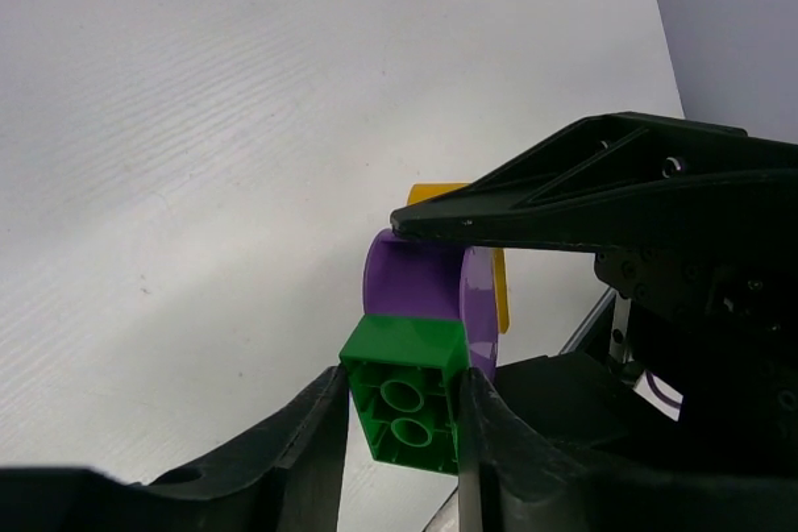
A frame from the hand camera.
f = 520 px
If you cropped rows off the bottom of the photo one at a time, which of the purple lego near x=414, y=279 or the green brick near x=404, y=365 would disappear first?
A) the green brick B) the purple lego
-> A) the green brick
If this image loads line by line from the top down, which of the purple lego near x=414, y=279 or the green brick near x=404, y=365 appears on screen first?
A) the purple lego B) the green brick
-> A) the purple lego
